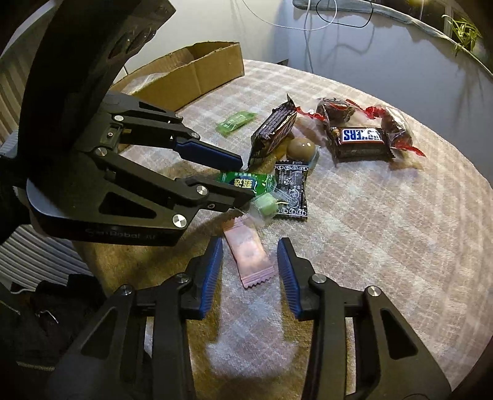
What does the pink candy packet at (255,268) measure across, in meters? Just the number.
0.020
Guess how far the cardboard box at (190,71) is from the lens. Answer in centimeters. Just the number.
22.0
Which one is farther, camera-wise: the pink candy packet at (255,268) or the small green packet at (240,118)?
small green packet
